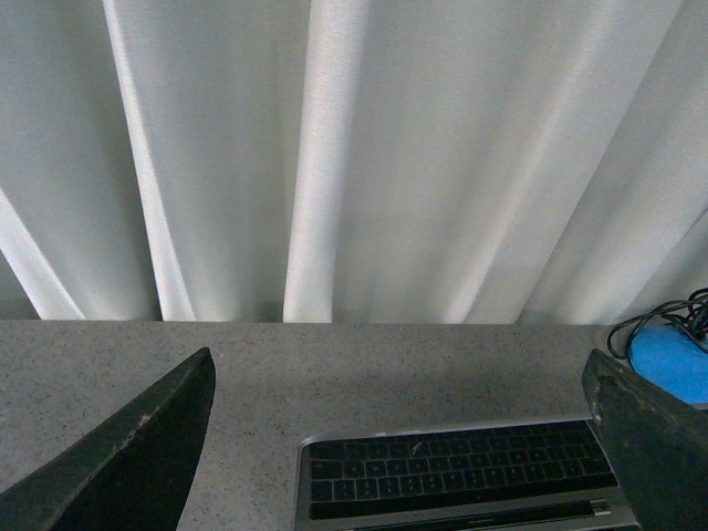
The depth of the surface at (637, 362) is 51.2 cm.
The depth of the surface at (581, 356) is 52.2 cm.
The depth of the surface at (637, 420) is 8.1 cm.
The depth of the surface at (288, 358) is 46.5 cm.
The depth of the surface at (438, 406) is 44.4 cm.
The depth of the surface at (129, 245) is 43.3 cm.
